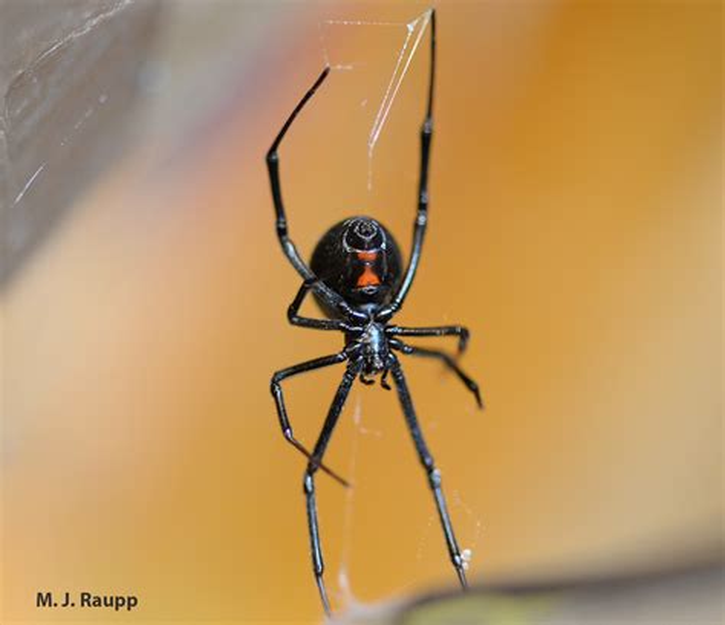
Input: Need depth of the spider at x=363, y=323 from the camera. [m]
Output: Close to 0.085 m.
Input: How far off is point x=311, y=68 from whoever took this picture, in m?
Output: Roughly 0.108 m.
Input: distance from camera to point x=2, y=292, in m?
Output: 0.097 m or so.
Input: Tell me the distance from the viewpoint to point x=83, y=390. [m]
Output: 0.102 m.
